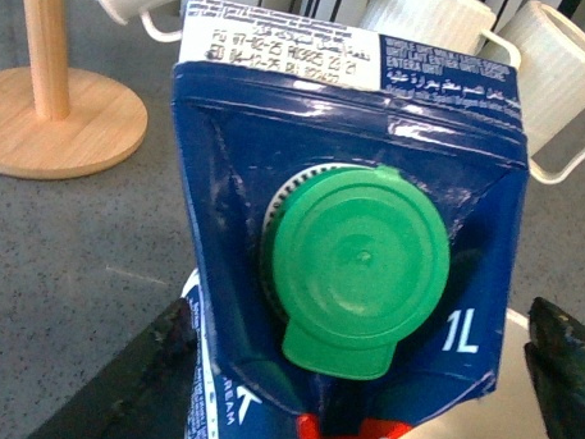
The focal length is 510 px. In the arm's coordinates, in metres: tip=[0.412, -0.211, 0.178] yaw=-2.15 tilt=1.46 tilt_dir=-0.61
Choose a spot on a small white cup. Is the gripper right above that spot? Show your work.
Small white cup: pixel (415, 5)
Spot straight below the gripper: (350, 306)
Error right in the picture ≈ 0.058 m
Error up in the picture ≈ 0.241 m
Picture right, in the arm's axes = (cos(yaw), sin(yaw)) = (cos(-2.15), sin(-2.15)) = (-0.547, -0.837)
Picture up, in the arm's axes = (-sin(yaw), cos(yaw)) = (0.837, -0.547)
Move = error right × picture right + error up × picture up = 0.058 × (-0.547, -0.837) + 0.241 × (0.837, -0.547) = (0.170, -0.180) m
Goal = tip + move = (0.412, -0.211) + (0.170, -0.180) = (0.582, -0.391) m
Length of the move = √(0.170² + (-0.180)²) = 0.248 m
Lined up (within 0.02 m)? 0.248 ≥ 0.02, so no
